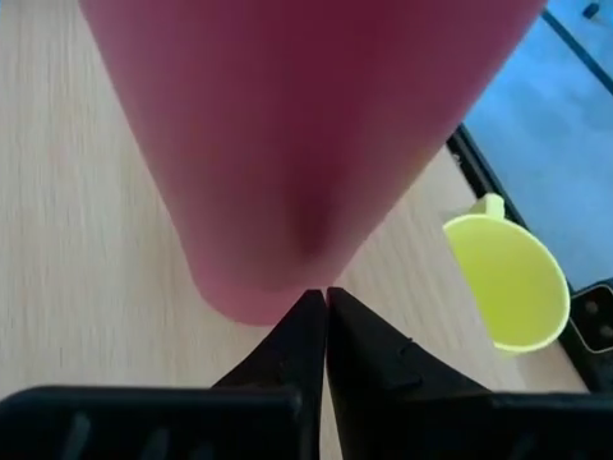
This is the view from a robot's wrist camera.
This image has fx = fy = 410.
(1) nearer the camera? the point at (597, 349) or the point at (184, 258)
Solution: the point at (184, 258)
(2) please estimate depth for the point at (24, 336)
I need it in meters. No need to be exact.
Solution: 0.14 m
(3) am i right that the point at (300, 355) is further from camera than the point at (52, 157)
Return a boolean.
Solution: false
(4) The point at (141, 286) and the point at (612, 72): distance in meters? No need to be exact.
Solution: 2.27 m
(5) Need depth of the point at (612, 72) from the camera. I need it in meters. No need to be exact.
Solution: 1.83 m
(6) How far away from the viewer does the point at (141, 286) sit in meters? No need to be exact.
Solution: 0.15 m
